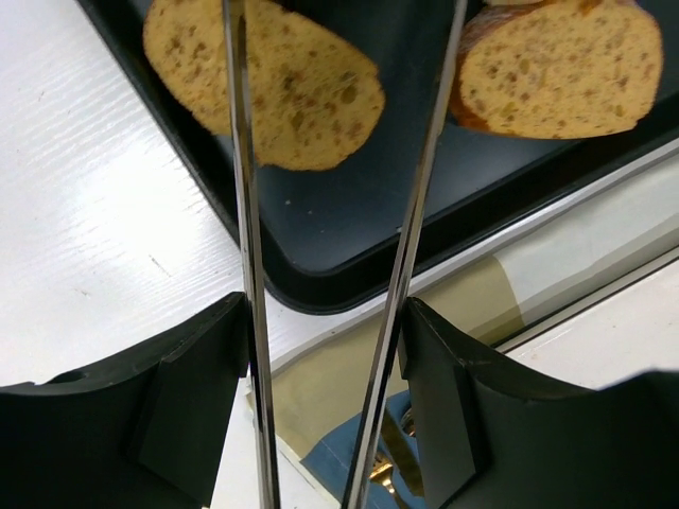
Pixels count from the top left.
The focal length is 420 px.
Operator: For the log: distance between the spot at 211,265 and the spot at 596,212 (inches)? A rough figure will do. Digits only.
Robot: 9
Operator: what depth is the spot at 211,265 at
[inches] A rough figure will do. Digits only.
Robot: 9
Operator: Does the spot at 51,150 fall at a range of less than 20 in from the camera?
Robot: Yes.
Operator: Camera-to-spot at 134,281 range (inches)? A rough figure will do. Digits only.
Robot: 9
